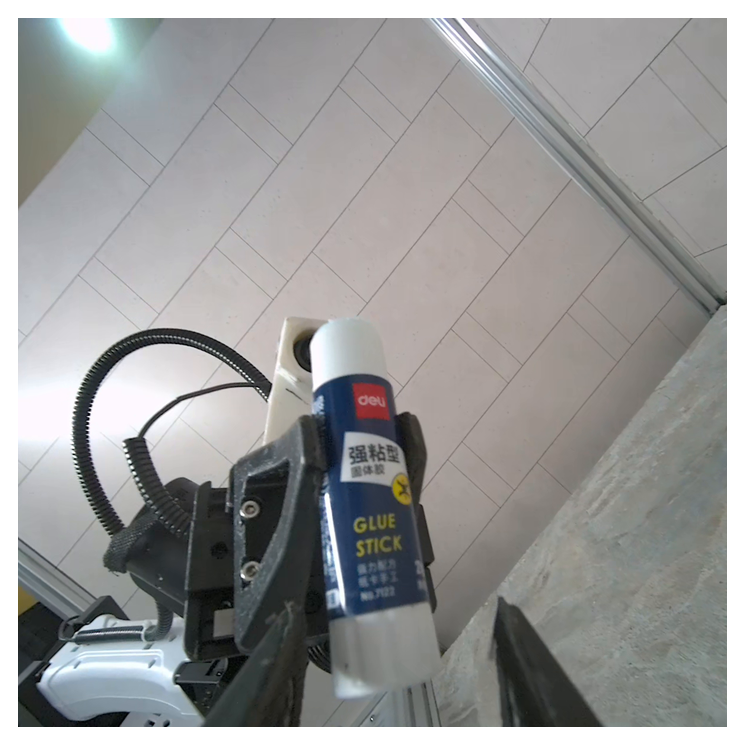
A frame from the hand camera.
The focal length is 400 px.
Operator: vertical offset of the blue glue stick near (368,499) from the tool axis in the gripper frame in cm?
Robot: up by 2.3 cm
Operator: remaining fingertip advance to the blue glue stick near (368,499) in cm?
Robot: 1.7 cm
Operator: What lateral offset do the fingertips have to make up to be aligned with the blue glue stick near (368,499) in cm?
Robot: left by 0.6 cm
